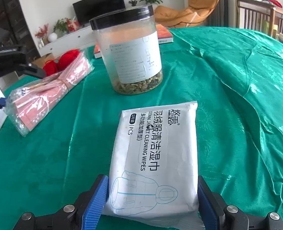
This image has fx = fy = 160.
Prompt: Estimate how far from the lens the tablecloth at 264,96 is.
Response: about 17.0 centimeters

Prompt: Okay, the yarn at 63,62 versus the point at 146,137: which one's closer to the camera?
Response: the point at 146,137

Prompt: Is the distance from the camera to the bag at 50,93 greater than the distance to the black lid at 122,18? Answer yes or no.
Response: yes

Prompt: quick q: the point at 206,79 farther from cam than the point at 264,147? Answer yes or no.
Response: yes

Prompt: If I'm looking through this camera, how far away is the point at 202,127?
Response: about 15.2 centimeters

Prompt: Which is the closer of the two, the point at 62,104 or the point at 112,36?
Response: the point at 112,36

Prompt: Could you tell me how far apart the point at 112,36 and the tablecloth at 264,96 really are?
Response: about 21.3 centimeters

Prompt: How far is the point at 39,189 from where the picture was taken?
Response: about 13.3 centimeters

